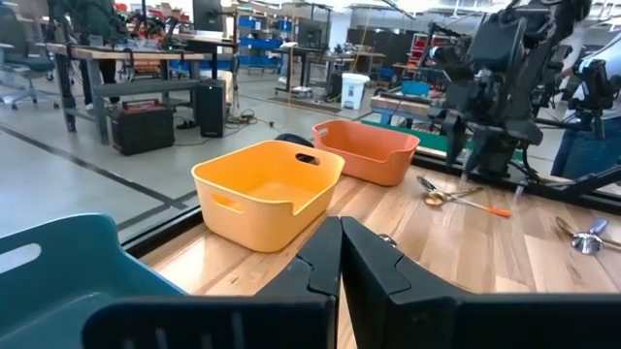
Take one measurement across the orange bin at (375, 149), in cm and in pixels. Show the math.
Real size ≈ 18.9 cm
Edges: (314, 141), (409, 162)
Size in pixels = √((409 - 314)² + (162 - 141)²) = 97 px
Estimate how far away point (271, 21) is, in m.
5.191
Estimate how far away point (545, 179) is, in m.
0.675
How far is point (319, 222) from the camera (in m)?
0.460
